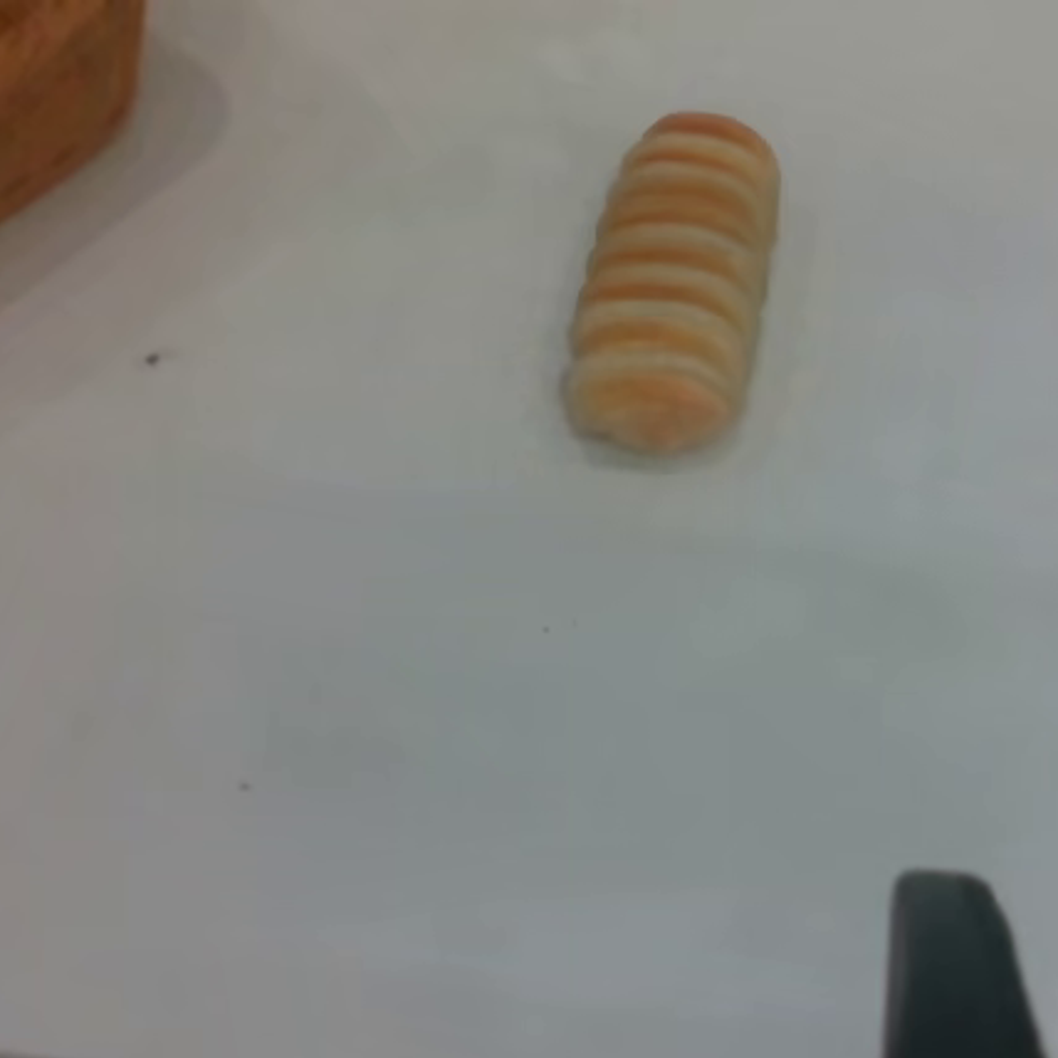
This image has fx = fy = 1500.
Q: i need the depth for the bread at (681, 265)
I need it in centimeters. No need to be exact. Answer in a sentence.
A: Measured from the camera, the bread at (681, 265) is 51 cm away.
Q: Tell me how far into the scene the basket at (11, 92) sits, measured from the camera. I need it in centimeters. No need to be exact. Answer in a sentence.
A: The basket at (11, 92) has a depth from the camera of 49 cm.
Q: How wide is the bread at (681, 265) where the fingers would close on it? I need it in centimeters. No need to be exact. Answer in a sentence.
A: Edge to edge, the bread at (681, 265) spans 6 cm.
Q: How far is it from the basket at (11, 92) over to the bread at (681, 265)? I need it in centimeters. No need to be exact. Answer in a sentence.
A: Taking depth into account, the basket at (11, 92) and the bread at (681, 265) are 22 cm apart.
